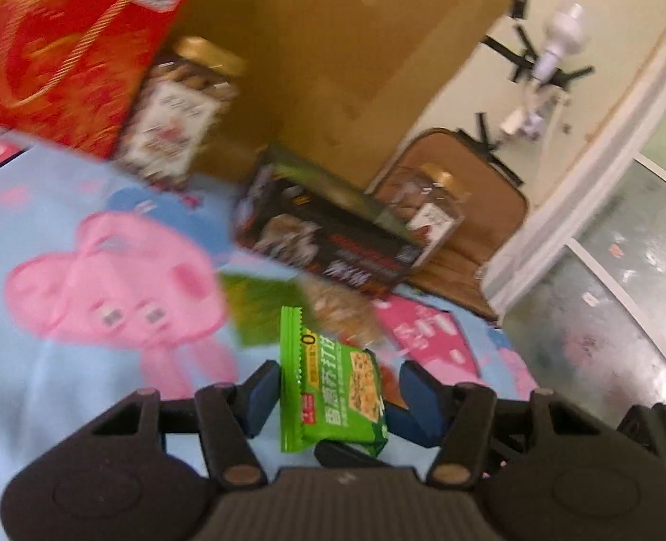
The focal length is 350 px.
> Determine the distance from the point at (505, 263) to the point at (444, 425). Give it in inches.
30.8 in.
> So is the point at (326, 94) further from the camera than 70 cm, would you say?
No.
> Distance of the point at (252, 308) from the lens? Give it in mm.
277 mm.
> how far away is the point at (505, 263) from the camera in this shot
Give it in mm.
771 mm.
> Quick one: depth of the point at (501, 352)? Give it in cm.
55.8 cm.
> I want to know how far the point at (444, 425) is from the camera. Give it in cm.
9.0 cm.
